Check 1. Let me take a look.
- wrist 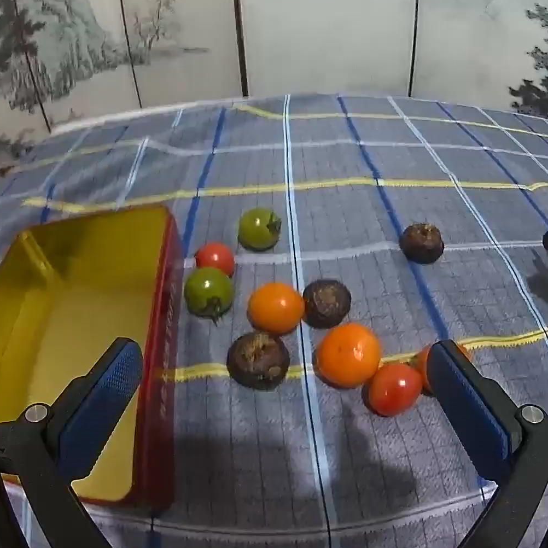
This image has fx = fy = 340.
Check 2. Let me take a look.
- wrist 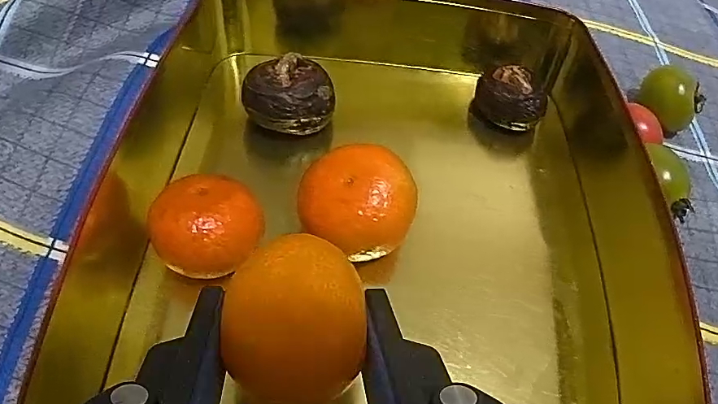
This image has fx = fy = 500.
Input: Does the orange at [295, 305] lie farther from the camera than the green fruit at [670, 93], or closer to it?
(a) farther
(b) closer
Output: b
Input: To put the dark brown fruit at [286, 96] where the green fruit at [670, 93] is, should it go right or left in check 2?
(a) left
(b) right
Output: b
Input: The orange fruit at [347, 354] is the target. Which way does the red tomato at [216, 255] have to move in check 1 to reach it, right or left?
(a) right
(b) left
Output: a
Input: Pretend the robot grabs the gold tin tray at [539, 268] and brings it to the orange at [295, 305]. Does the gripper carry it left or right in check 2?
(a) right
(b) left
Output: b
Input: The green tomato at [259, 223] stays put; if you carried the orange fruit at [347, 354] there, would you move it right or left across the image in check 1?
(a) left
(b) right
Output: a
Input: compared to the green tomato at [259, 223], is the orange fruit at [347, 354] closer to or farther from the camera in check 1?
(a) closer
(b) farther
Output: a
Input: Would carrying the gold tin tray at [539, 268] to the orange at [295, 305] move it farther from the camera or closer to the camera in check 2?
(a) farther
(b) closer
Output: b
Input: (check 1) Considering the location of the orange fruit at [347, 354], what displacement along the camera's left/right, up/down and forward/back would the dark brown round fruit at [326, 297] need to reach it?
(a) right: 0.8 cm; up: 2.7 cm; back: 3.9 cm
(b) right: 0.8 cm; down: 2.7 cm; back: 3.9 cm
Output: b
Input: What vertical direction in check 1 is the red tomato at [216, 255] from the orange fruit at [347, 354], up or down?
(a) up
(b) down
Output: a
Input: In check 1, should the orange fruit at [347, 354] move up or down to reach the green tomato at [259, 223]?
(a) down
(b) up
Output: b
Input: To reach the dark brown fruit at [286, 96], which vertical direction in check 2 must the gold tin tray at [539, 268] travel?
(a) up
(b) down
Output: a
